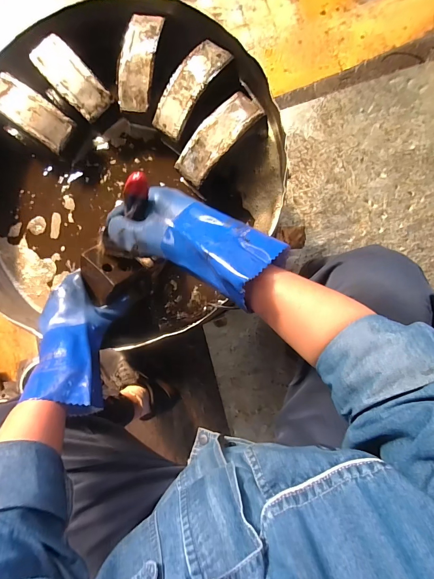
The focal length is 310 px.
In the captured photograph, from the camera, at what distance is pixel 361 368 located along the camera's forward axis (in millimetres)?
266

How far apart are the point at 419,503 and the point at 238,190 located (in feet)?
1.628

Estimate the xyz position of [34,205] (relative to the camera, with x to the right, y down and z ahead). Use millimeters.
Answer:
(-367, -168, 612)

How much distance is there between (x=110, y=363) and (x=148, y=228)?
2.023ft

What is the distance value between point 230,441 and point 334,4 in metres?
1.223

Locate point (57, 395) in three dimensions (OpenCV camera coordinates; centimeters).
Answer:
(-19.5, 13.0, 37.4)

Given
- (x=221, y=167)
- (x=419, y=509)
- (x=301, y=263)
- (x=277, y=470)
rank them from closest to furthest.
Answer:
(x=419, y=509) → (x=277, y=470) → (x=221, y=167) → (x=301, y=263)

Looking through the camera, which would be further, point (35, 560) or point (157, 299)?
point (157, 299)

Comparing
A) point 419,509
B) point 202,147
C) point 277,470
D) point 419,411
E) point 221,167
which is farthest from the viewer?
point 221,167

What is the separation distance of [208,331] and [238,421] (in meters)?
0.264

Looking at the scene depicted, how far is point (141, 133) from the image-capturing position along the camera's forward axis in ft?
1.926

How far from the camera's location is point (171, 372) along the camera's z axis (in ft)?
2.869

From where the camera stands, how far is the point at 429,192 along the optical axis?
2.748ft

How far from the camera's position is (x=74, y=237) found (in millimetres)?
595

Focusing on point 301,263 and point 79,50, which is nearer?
point 79,50

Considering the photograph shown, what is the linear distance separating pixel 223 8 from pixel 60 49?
0.683m

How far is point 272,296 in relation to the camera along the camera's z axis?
1.018 ft

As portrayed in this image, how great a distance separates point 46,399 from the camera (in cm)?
36.8

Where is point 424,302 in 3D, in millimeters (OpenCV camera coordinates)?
(223, 14, 328)

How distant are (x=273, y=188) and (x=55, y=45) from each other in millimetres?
457

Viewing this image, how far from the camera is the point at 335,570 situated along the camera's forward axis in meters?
0.175

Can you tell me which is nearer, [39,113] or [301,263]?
[39,113]

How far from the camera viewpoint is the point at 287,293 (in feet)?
1.004
